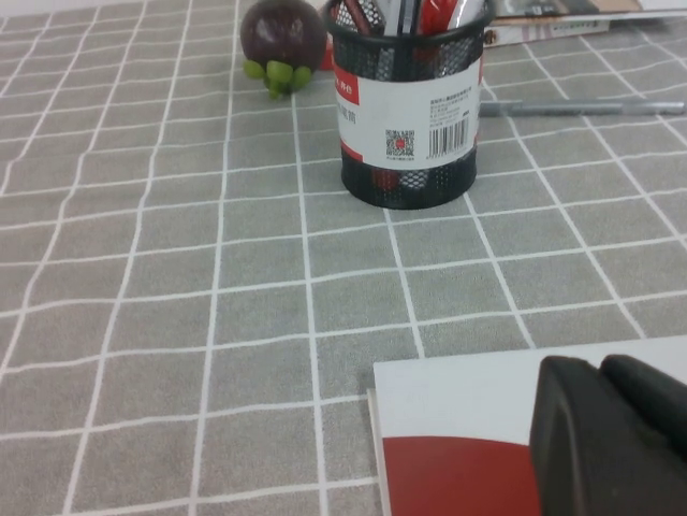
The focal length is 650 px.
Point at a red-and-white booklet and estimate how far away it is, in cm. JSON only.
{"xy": [462, 430], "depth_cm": 25.5}
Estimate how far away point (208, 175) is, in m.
0.422
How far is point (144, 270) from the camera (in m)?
0.353
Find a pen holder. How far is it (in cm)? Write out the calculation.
Location: (408, 118)
Edges: (337, 104), (480, 104)
Apparent size = 480 - 337 = 143 px
Actual size ≈ 7.8 cm
Distance from the camera = focal length × actual size / apparent size = 650 × 7.8 / 143 = 35.5 cm
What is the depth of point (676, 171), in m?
0.383
